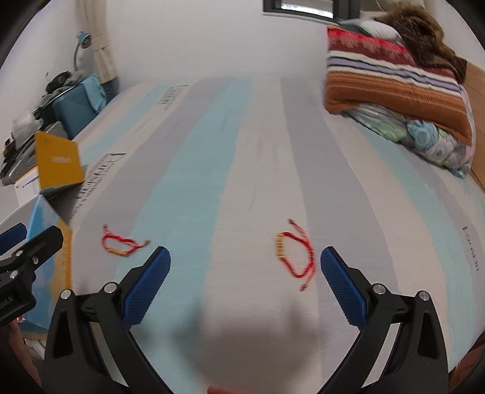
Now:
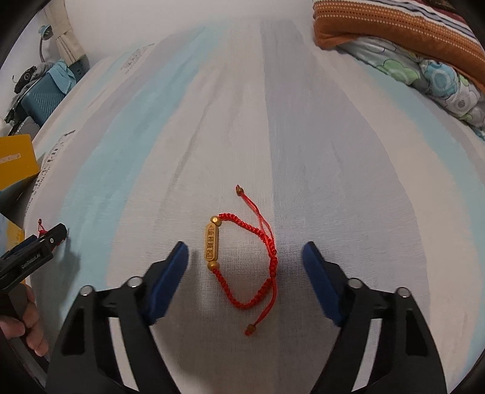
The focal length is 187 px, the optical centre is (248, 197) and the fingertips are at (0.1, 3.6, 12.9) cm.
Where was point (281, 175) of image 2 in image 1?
[310, 213]
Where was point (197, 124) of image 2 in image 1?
[252, 176]
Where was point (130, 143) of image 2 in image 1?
[200, 181]
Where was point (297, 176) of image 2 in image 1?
[319, 214]
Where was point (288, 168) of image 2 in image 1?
[314, 210]
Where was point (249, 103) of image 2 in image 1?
[284, 163]
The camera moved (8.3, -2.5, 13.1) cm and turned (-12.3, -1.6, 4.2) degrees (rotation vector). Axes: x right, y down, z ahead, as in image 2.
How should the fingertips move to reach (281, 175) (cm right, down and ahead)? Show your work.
Match in image 1: (310, 213)
Lens distortion: too large to triangulate
Depth by eye ≈ 17.2 cm
Right of the camera = (x - centre x) · depth / focal length = (281 - 248) · 17.2 / 187 = 3.0 cm
Down from the camera = (y - centre y) · depth / focal length = (175 - 197) · 17.2 / 187 = -2.0 cm
Offset = (right, down, depth) - fingertips = (3.0, -2.0, 17.2) - (0.1, 3.6, 12.9) = (2.9, -5.6, 4.3) cm
Would closing now pinch that exact spot? no
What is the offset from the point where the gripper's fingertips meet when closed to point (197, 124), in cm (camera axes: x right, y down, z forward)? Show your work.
Match in image 1: (252, 176)
Lens distortion: too large to triangulate
Depth by eye ≈ 22.8 cm
Right of the camera ≈ -6.7 cm
Down from the camera ≈ -9.7 cm
Offset = (right, down, depth) - fingertips = (-6.7, -9.7, 22.8) - (0.1, 3.6, 12.9) = (-6.8, -13.3, 9.9) cm
Would closing now pinch that exact spot? no
